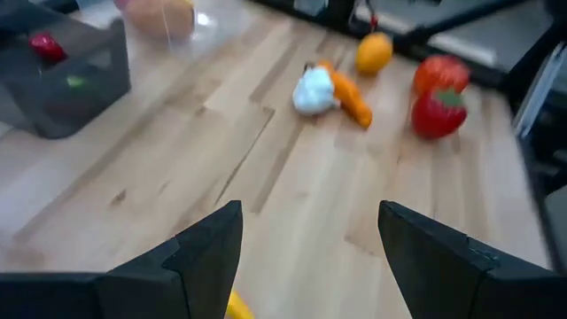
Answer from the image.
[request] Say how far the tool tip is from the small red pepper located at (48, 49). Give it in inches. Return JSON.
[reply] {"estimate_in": 16.4}
